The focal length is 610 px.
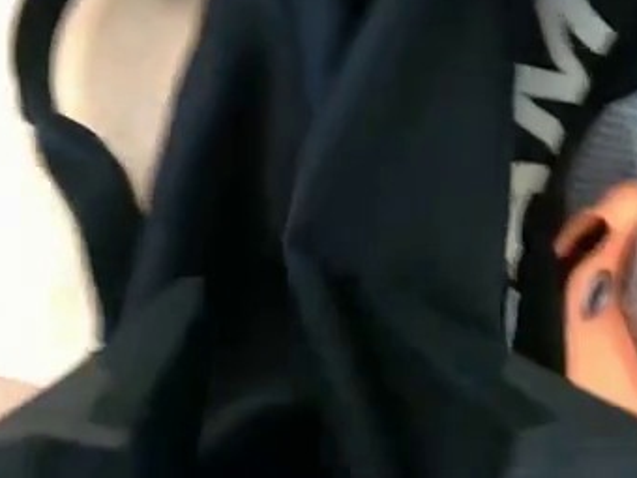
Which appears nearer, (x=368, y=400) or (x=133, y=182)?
(x=368, y=400)

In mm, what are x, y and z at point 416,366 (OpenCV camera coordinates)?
(12, 17, 84)

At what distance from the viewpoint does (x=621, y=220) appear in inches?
6.19

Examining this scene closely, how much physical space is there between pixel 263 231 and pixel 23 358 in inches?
3.63

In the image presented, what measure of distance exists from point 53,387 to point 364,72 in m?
0.074

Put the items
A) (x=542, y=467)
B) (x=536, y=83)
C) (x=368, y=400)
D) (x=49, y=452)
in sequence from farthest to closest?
(x=536, y=83), (x=368, y=400), (x=542, y=467), (x=49, y=452)

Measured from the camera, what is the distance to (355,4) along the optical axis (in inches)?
4.68

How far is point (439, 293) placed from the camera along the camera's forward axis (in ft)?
0.380

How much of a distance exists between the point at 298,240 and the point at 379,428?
3.1cm

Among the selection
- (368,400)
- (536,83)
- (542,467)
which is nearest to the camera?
(542,467)

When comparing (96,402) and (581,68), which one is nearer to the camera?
(96,402)

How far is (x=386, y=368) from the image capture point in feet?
0.309

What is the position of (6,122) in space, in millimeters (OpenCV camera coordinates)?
(-94, -35, 171)

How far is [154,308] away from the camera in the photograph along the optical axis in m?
0.088

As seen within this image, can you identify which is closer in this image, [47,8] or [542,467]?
[542,467]

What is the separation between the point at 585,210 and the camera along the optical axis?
0.522 feet

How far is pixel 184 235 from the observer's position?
0.129 metres

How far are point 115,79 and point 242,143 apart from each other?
7.0cm

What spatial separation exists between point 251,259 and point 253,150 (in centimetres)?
2.4

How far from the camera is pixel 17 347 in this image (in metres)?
0.172

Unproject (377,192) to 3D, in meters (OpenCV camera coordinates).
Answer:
(0.010, -0.008, 0.109)

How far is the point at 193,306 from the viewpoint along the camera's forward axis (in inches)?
3.58

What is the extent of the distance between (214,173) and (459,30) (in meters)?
0.056
